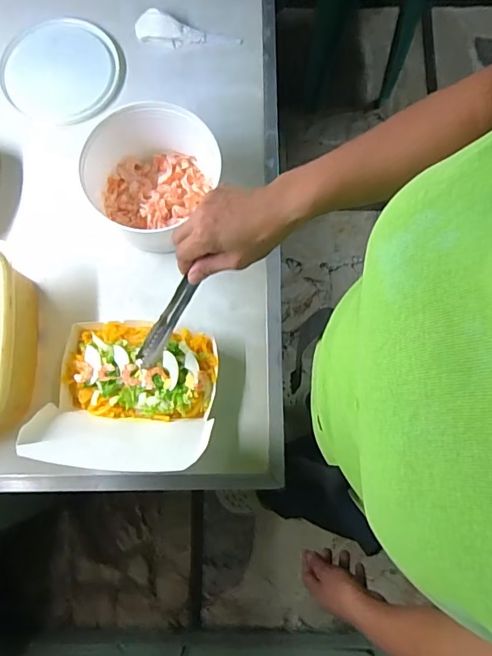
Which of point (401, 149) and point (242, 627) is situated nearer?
point (401, 149)

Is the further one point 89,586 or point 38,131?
point 89,586

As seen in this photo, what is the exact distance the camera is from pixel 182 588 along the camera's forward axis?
3.860 ft

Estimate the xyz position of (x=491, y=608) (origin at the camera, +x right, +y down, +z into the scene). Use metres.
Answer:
(0.100, 0.114, 0.186)

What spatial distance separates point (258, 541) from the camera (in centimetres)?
125.1

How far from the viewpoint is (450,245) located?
0.745 ft

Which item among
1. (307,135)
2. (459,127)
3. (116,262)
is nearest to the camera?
(459,127)

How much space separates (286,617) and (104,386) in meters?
0.947

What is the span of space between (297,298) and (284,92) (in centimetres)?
69.8

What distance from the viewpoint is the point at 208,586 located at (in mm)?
1186

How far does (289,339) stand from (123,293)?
714 mm

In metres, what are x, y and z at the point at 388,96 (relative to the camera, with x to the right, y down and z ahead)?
(0.422, -0.687, 1.355)

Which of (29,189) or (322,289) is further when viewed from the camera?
(322,289)

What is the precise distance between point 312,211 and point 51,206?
1.250 feet

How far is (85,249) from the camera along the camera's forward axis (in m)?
0.605

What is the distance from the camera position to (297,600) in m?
1.177

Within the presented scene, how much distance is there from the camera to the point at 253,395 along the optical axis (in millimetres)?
594

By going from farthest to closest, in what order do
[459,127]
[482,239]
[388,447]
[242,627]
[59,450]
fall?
[242,627], [59,450], [459,127], [388,447], [482,239]

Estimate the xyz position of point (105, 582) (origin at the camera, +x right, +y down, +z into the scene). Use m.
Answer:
(-0.356, 0.646, 1.159)

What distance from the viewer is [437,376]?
0.222 meters

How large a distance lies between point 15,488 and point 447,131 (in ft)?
1.943

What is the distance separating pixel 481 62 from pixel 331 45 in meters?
0.482

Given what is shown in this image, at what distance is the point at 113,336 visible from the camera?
557 mm
